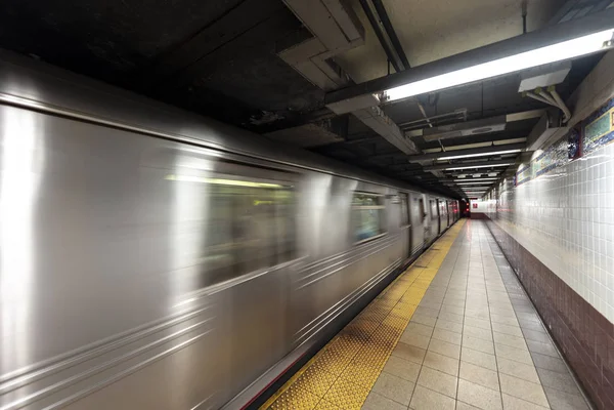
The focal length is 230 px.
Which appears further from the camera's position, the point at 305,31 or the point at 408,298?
the point at 408,298

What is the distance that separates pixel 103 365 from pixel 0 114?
1.16m

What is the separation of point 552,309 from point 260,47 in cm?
434

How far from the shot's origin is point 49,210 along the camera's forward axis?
0.99m

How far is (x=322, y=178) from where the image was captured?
115 inches

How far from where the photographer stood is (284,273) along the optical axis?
2279 mm

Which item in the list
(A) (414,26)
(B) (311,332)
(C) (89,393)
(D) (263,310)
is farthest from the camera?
(B) (311,332)

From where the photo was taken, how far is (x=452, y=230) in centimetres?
1491

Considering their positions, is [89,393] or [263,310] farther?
[263,310]

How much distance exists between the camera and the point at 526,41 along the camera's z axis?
1238 mm

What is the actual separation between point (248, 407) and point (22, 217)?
1917mm

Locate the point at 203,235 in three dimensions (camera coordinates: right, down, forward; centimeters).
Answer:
(-71, 21, 160)

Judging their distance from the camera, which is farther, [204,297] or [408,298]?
[408,298]

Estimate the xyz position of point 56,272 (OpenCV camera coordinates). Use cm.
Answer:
(-106, 28, 100)

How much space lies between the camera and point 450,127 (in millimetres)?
2926

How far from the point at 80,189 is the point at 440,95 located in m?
3.01

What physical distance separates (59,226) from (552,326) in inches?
188

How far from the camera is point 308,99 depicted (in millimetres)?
2152

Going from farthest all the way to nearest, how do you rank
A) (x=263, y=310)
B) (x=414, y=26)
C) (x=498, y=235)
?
(x=498, y=235)
(x=263, y=310)
(x=414, y=26)

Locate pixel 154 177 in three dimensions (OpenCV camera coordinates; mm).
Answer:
(-871, -154, 1335)

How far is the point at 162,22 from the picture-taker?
120cm

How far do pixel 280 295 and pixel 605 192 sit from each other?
2.64m

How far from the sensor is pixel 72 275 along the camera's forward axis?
3.40 feet
